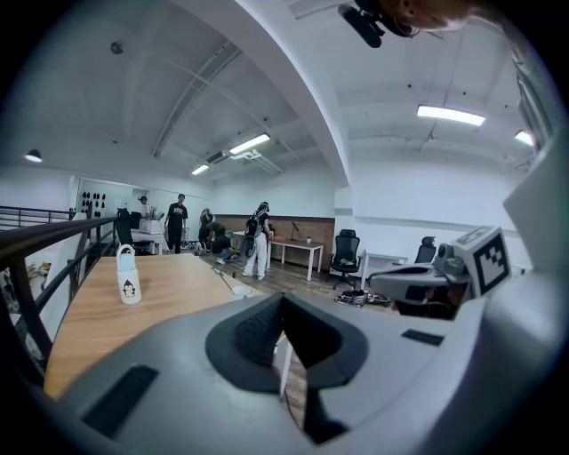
depth from camera for the point at (x=191, y=217)
Report lengths in feet. Number only. 15.6
Tell me the distance from the viewpoint to the point at (x=401, y=163). Report lengths in feet. Number only. 7.5
Okay, the point at (x=281, y=270) versus the cup near (x=240, y=292): which one's closer to the camera? cup near (x=240, y=292)
Estimate, in the real 3D scene, the distance from the point at (x=191, y=217) to the cup near (x=240, y=292). Report lengths in feet. Number only. 18.4
